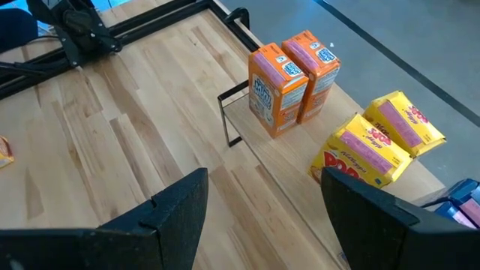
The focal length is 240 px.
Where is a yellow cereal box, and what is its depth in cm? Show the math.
Position in the image: (392, 113)
Edge pixels: (377, 98), (427, 150)
Size in the image = sqrt((427 - 377)^2 + (150 - 98)^2) = 72 px
True size: about 7.2 cm
Depth = focal length * true size / size in the image = 240 * 7.2 / 72 = 24.0 cm
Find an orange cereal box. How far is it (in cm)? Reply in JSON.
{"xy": [277, 79], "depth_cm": 28.5}
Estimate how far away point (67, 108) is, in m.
0.60
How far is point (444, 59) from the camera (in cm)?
176.1
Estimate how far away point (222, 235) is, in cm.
46.1
